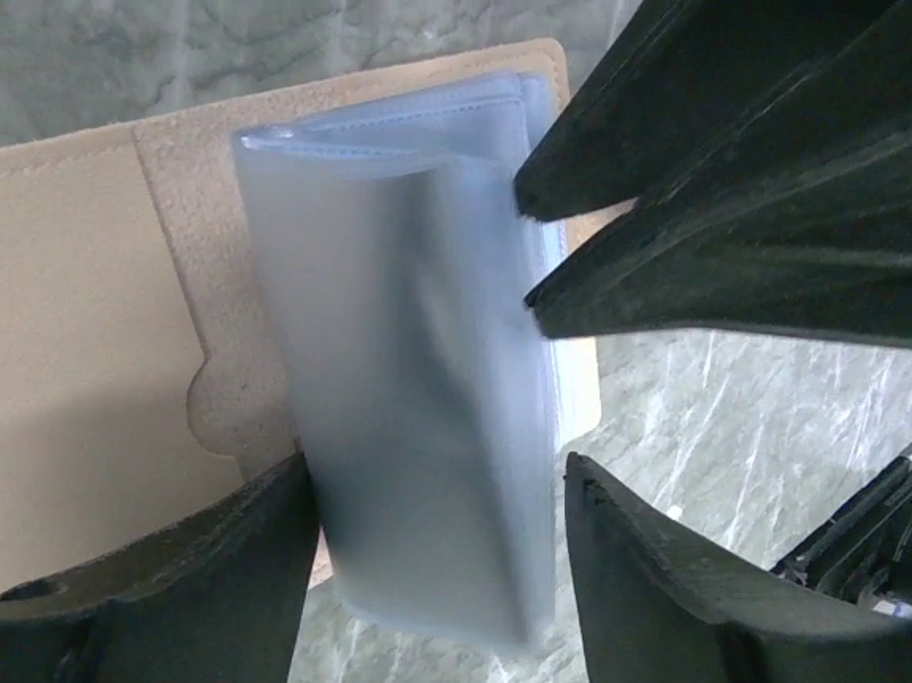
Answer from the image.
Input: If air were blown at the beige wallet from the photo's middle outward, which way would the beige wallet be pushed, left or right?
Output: left
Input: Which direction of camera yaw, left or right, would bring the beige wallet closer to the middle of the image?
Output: left
